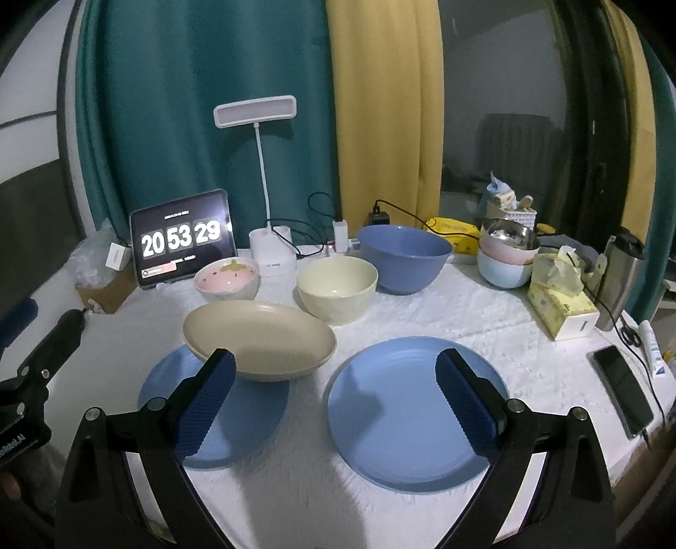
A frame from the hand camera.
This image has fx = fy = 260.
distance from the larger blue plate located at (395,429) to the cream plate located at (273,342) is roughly twenty centimetres
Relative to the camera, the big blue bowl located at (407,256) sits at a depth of thirty-five centimetres.
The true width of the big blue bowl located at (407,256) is thirteen centimetres.
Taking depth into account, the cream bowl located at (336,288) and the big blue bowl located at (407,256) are fourteen centimetres apart.
